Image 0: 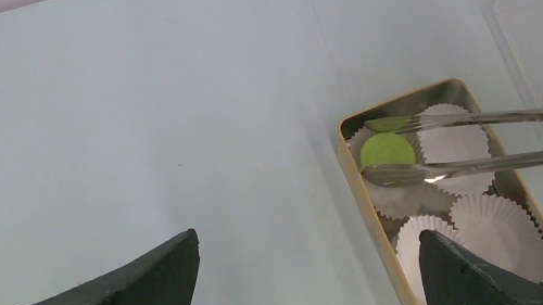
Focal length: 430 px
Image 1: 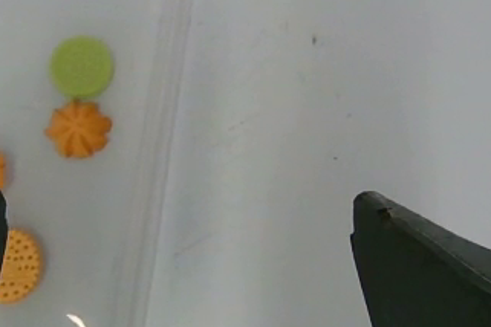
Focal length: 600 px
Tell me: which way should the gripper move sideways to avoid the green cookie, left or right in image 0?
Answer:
Left
